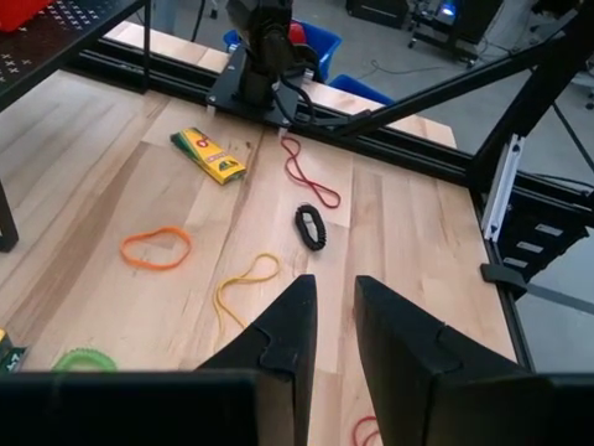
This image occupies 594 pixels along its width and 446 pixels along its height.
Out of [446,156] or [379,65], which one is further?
[379,65]

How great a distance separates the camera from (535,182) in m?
0.657

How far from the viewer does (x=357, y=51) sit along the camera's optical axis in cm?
303.9

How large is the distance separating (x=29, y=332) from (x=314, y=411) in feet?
0.773

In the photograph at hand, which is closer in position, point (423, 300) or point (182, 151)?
point (423, 300)

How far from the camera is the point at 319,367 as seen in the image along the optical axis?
356 millimetres

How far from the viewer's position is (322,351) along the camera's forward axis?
0.368 meters

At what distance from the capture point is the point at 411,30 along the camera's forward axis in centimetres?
357.7

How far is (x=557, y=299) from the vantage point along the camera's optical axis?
1.780 meters

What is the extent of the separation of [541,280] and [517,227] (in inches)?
56.67

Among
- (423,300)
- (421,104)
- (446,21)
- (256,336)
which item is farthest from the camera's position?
(446,21)

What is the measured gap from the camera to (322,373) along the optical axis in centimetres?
35.2

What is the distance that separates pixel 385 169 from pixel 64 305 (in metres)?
0.447

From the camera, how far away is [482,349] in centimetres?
6.4

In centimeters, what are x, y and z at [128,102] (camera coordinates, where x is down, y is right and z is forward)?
(-16.4, -22.9, 54.5)

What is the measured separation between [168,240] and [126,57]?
0.339 m

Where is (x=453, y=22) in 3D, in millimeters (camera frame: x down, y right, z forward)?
(-1742, 1366, 3474)
